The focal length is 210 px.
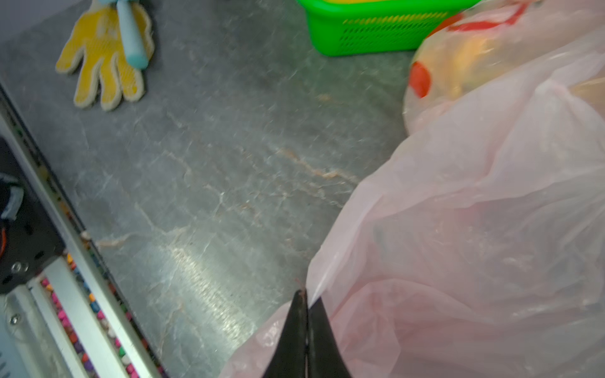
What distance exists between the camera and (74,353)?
8.77 inches

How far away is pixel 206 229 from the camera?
25.9cm

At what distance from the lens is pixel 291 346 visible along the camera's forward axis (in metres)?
0.071

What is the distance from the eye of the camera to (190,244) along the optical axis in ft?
0.833

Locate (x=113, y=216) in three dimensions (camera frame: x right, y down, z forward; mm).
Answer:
(-235, 38, 261)

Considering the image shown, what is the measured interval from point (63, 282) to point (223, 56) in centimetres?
33.8

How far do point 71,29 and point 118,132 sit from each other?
0.209 m

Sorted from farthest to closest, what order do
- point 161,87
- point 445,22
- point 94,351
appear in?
point 161,87
point 445,22
point 94,351

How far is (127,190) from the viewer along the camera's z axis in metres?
0.270

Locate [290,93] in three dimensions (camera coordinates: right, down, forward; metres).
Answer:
(-0.019, -0.125, 0.315)

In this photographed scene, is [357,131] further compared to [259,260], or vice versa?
[357,131]

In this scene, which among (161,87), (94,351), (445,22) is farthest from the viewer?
(161,87)

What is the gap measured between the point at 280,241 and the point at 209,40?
31.8cm

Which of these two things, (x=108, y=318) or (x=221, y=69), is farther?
(x=221, y=69)

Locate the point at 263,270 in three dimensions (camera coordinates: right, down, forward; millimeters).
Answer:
(-47, 95, 248)

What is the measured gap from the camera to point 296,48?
33.9 cm

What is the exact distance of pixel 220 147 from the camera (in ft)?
0.951

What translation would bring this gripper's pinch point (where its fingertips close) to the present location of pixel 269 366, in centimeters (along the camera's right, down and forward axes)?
(-1.2, 0.3, -2.8)

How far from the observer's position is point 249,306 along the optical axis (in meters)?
0.237

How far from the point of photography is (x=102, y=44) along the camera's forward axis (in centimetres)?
32.1

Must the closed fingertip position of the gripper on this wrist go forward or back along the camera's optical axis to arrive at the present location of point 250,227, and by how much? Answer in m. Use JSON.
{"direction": "forward", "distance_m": 0.166}

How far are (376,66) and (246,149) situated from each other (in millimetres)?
234

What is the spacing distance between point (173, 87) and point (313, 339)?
36.1cm

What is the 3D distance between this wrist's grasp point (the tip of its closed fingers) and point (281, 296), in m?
0.163

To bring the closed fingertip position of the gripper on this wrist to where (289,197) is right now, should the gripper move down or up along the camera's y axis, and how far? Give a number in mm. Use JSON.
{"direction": "up", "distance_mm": 35}

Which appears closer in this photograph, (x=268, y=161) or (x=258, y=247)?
(x=258, y=247)
